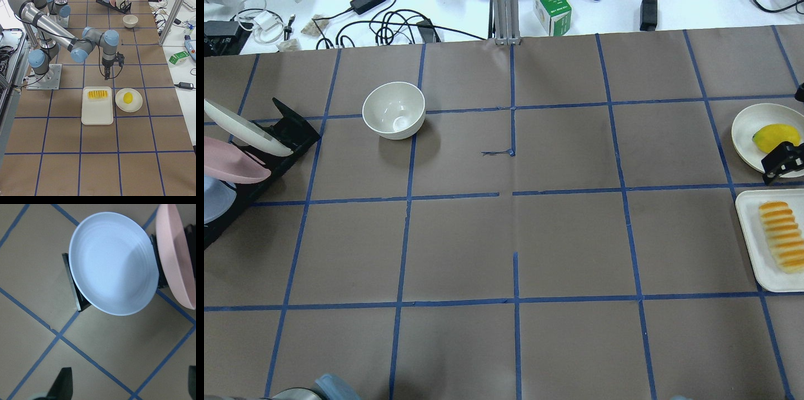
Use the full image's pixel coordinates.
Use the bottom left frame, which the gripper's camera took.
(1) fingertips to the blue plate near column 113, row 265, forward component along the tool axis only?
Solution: 24.9 centimetres.
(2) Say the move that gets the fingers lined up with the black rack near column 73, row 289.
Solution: 9.6 centimetres to the left, 5.8 centimetres up.
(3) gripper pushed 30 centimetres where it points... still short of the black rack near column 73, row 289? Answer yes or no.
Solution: No.
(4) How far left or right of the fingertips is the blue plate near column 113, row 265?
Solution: 1.6 centimetres to the left.
